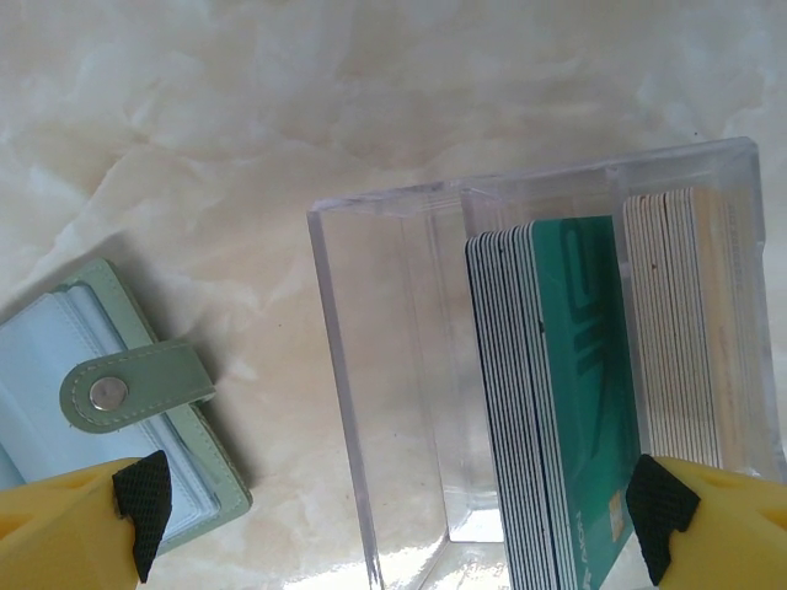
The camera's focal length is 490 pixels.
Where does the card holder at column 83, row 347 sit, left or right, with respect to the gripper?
left
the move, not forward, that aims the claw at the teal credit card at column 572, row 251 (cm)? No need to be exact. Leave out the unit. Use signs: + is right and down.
[+4, -3]
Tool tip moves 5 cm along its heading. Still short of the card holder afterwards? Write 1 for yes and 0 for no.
1
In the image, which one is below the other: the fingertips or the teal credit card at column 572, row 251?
the fingertips
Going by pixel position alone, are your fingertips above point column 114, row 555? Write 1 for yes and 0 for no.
1
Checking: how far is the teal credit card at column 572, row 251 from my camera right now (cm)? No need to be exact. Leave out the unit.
11
